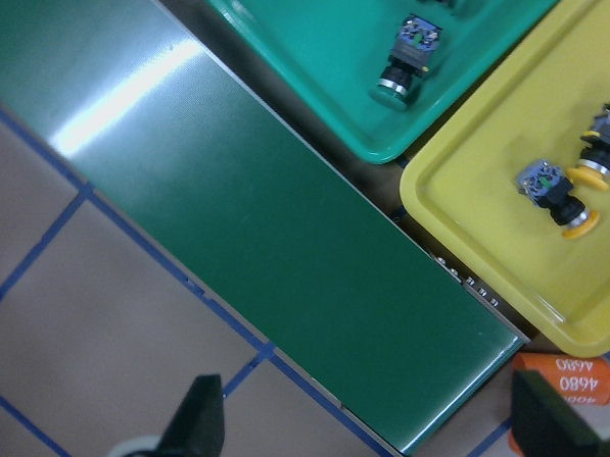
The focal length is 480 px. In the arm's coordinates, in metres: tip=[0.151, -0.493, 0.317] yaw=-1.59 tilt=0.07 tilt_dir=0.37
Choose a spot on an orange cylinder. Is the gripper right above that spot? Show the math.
Orange cylinder: at (582, 381)
Where the gripper would land: (351, 266)
Gap right in the picture ≈ 0.208 m
Gap up in the picture ≈ -0.113 m
Picture right, in the arm's axes = (cos(yaw), sin(yaw)) = (cos(-1.59), sin(-1.59)) = (-0.019, -1.000)
Picture up, in the arm's axes = (-sin(yaw), cos(yaw)) = (1.000, -0.019)
Move = gap right × picture right + gap up × picture up = 0.208 × (-0.019, -1.000) + (-0.113) × (1.000, -0.019) = (-0.117, -0.206) m
New position = tip + move = (0.151, -0.493) + (-0.117, -0.206) = (0.034, -0.699) m
Length of the move = √((-0.117)² + (-0.206)²) = 0.237 m
Lined up (within 0.02 m)? 0.237 ≥ 0.02, so no
